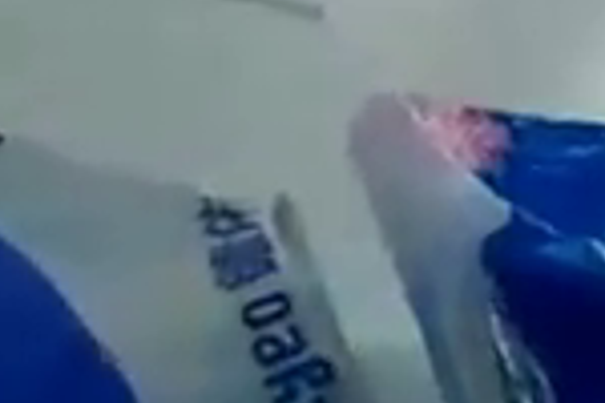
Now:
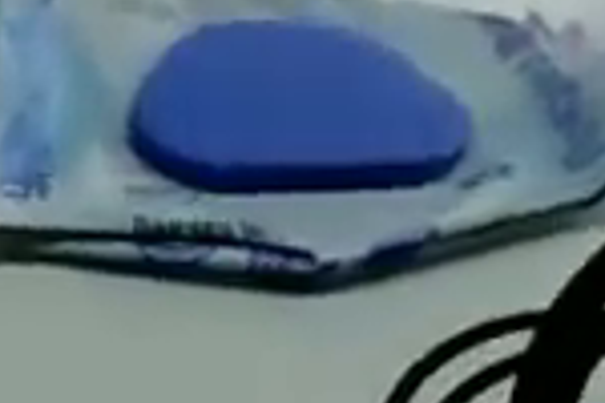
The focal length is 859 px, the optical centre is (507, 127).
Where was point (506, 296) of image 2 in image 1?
out of view
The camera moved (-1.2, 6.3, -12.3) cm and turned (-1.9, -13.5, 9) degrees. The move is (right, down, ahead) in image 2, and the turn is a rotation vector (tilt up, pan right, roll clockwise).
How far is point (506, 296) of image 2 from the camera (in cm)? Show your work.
Match in image 1: out of view, so can't triangulate
Estimated depth ≈ 24.6 cm
